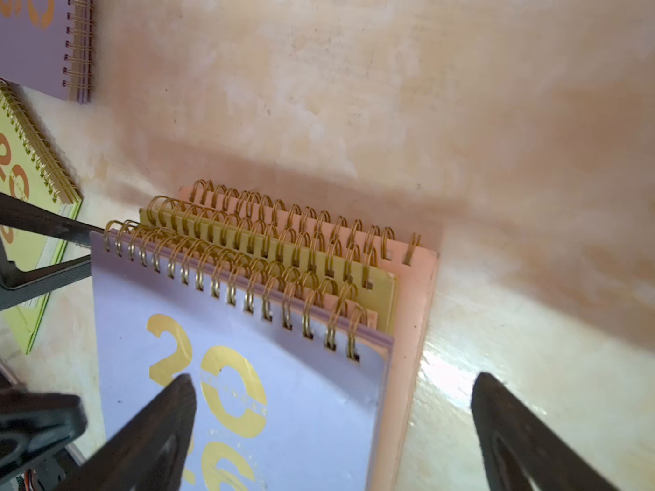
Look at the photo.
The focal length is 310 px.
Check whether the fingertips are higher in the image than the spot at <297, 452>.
Yes.
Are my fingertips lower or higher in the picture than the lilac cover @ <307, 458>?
In the picture, the fingertips appear higher than the lilac cover @ <307, 458>.
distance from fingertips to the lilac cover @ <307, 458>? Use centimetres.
Looks like 4.3 centimetres.
